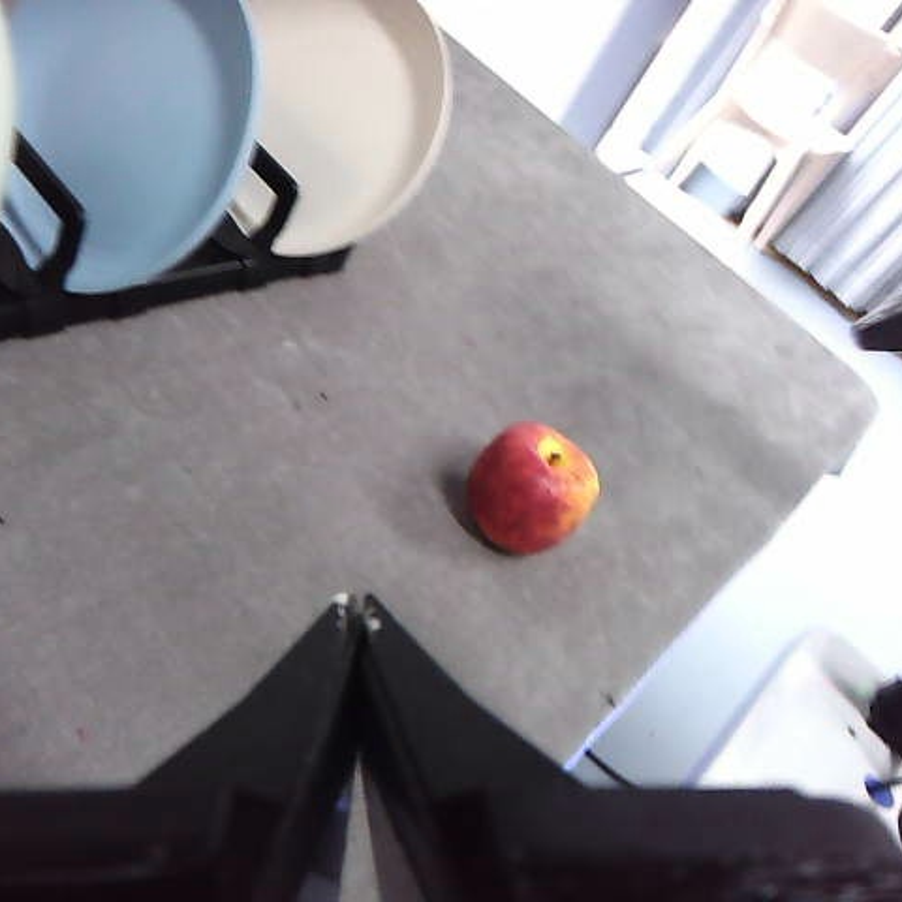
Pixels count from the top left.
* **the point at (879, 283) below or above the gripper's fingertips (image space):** above
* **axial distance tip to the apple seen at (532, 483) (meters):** 0.32
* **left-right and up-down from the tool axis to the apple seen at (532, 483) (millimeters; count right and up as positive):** (97, -109)
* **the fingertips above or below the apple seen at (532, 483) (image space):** below
